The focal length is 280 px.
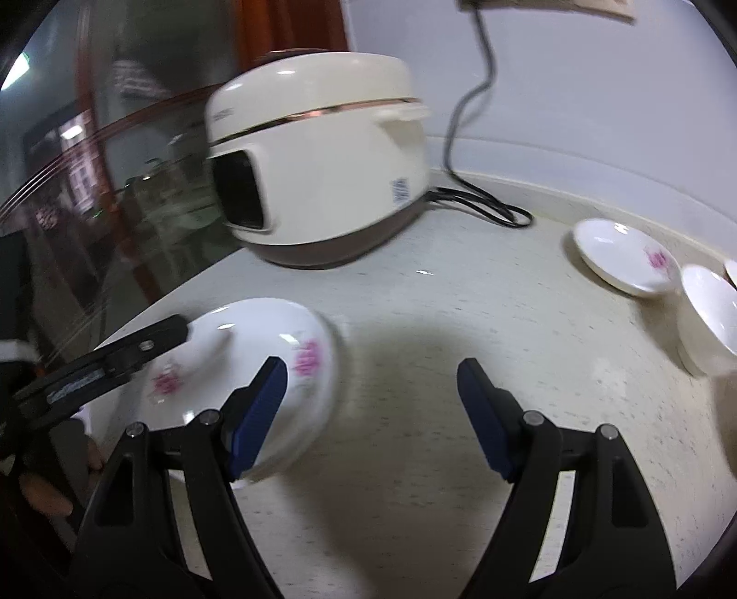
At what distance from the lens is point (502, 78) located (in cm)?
26.5

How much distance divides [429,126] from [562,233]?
0.252 m

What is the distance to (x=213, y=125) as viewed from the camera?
19.9cm

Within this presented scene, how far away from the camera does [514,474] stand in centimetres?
6.1

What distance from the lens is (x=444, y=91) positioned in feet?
1.081

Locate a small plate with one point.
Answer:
(621, 257)

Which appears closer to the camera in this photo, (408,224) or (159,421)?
(159,421)

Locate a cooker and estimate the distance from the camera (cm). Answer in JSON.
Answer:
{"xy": [322, 175], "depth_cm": 21.9}

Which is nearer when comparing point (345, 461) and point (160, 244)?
point (345, 461)

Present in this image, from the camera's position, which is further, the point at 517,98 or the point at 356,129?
the point at 517,98

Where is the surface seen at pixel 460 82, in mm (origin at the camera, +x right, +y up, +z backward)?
(123, 297, -305)

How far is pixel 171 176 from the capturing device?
0.447m

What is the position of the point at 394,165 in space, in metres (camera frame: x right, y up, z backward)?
(0.021, 0.126, -0.258)

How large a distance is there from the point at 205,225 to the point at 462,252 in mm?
612

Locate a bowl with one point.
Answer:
[710,317]

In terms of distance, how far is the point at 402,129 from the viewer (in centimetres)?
24.8

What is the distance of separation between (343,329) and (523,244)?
8.83 inches

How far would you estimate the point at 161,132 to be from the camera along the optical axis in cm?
32.5

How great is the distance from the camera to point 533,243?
0.292 metres

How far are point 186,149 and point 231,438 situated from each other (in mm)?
566
